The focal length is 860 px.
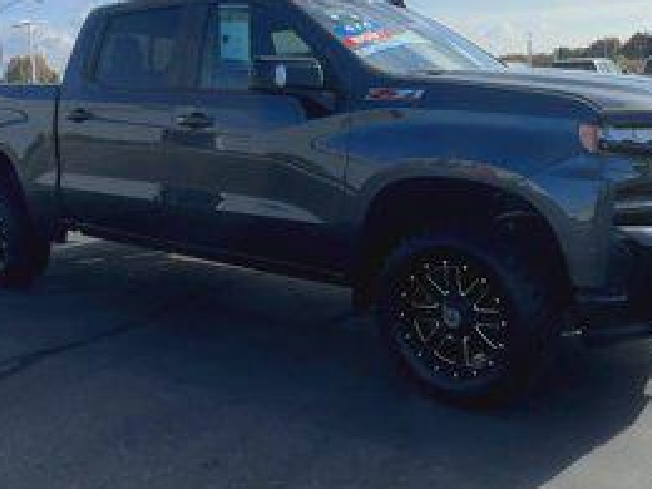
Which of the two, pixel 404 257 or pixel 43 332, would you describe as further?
pixel 43 332

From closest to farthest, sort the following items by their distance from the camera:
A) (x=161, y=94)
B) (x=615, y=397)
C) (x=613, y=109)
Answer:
1. (x=613, y=109)
2. (x=615, y=397)
3. (x=161, y=94)

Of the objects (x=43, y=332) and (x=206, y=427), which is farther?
(x=43, y=332)

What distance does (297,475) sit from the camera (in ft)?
11.7

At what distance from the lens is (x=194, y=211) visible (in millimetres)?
5138

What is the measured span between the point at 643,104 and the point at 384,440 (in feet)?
6.05

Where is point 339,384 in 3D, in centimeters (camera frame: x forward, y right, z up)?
(450, 8, -72)

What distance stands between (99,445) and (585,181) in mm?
2413

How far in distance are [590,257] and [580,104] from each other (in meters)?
0.65

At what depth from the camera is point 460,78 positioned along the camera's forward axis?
4.00m

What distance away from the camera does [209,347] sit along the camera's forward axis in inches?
205

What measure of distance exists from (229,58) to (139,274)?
277cm

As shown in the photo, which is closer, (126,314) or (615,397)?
(615,397)

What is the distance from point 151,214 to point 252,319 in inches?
37.9

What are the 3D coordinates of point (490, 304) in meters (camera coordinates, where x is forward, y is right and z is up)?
(3.97, 0.77, -0.28)

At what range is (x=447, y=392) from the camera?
4.08 meters

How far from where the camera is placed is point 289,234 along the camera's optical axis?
464cm

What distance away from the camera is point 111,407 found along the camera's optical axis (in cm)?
435

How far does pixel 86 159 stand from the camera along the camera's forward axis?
231 inches

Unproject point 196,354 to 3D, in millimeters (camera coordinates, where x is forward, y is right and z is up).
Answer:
(5089, -746, -635)

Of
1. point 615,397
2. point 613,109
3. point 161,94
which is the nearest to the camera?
point 613,109

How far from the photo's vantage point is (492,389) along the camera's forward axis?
13.0 feet

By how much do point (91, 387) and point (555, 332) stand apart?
95.5 inches
